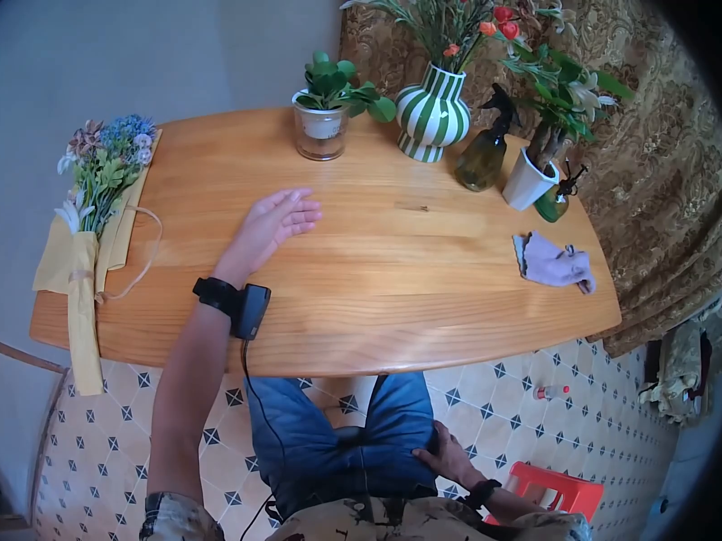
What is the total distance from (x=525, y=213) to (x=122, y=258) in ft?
2.586

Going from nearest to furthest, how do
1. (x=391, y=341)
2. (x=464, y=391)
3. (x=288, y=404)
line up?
(x=391, y=341) → (x=288, y=404) → (x=464, y=391)

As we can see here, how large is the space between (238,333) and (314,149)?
1.178 ft

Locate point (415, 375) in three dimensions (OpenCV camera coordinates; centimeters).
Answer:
(13.9, 25.4, 63.5)

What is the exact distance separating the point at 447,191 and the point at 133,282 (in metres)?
0.579

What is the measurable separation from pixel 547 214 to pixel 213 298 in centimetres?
66.6

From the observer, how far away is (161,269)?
13.46 inches

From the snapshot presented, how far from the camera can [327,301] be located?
0.373m

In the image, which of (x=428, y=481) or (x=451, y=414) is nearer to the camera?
(x=428, y=481)

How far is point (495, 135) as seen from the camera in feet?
1.382

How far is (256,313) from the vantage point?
1.050 ft

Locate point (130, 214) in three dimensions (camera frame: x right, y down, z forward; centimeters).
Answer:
(-41.9, -10.8, 37.0)

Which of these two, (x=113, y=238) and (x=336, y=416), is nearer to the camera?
(x=113, y=238)

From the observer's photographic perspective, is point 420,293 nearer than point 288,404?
Yes

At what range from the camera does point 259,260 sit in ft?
1.173

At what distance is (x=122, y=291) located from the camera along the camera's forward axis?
312 mm

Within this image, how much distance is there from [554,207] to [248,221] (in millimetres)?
625

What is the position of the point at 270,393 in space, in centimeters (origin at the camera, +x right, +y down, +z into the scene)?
(-19.4, 27.5, 54.7)

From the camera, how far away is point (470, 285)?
422mm

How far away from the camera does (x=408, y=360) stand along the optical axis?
361 mm

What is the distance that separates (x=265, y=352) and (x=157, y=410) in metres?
0.161

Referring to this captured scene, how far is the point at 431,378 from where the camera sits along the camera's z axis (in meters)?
1.069

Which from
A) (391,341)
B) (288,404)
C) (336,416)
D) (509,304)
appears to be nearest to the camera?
(391,341)
